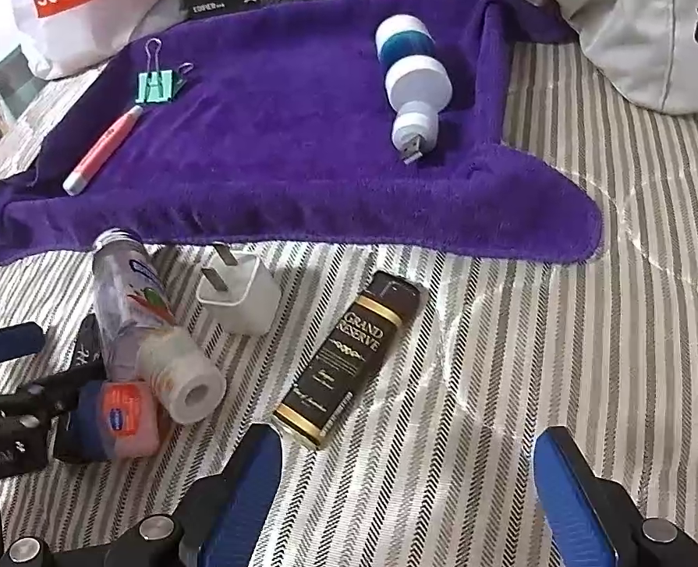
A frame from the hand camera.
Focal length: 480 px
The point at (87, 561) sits 0.066 m from the camera.
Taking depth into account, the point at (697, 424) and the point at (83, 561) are 0.201 m apart.
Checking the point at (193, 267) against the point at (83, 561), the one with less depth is the point at (83, 561).
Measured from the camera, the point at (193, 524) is 0.074 m away.
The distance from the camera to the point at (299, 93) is 0.310 m.
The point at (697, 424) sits 0.146 m from the camera.
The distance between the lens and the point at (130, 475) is 0.189 m.
